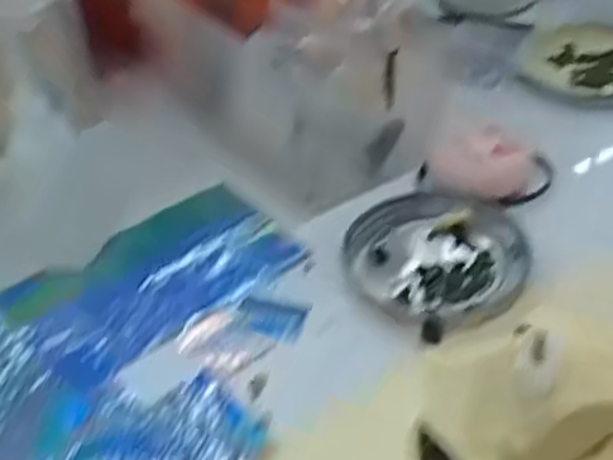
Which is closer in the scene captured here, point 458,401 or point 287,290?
point 458,401

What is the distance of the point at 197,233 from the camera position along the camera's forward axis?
394 mm

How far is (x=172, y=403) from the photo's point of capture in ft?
1.049

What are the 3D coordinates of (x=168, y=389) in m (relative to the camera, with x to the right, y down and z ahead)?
(-0.053, 0.061, 0.326)

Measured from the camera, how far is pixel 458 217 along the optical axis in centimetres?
38.4

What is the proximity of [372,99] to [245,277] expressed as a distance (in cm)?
10.1

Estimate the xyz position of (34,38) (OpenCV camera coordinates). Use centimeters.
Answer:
(-13.7, -9.7, 43.0)

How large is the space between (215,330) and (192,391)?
0.030m

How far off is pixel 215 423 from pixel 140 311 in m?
0.073

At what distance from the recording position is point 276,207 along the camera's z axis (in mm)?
403

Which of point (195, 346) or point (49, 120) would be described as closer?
point (195, 346)

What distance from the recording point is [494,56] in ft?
1.593

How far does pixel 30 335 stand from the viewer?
34.9cm

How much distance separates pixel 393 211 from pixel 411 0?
195 mm

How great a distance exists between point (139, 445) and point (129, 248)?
0.114 meters

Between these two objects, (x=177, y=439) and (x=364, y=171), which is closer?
(x=177, y=439)

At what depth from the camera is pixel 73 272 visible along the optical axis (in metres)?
0.384

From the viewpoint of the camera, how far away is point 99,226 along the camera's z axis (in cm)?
40.6

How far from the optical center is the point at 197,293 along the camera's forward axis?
0.364 meters

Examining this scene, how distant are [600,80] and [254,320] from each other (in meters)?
0.251

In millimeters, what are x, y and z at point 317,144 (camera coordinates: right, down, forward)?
(5, -40, 391)

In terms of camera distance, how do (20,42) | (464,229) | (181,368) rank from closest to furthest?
1. (181,368)
2. (464,229)
3. (20,42)

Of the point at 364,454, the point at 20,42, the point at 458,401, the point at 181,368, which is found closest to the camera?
the point at 458,401
